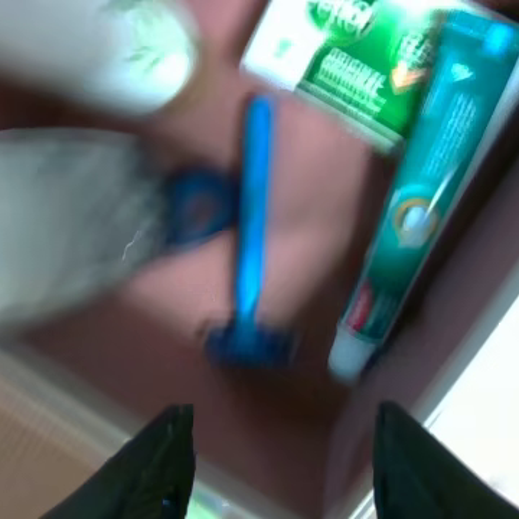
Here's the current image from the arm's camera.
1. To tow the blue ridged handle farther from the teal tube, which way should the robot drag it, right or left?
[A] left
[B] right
[A]
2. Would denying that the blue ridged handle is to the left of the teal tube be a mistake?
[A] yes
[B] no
[A]
